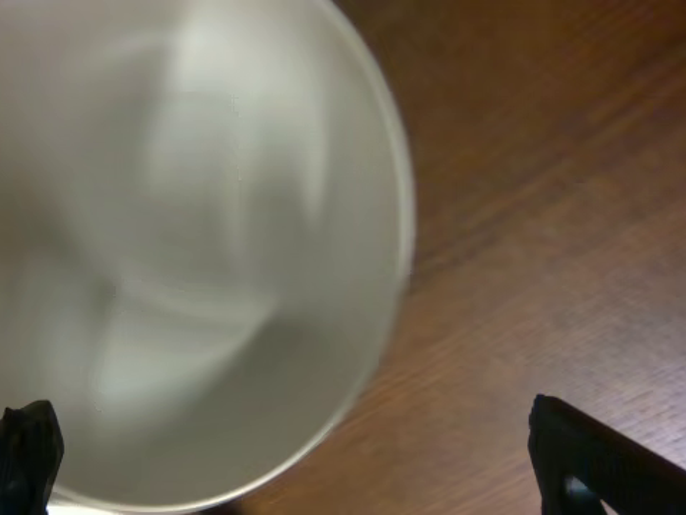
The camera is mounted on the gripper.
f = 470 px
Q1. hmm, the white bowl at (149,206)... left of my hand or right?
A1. left

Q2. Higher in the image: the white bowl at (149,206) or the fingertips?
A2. the white bowl at (149,206)

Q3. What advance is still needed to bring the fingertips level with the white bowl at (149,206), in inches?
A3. 5.0in

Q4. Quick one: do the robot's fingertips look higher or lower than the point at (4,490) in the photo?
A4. higher

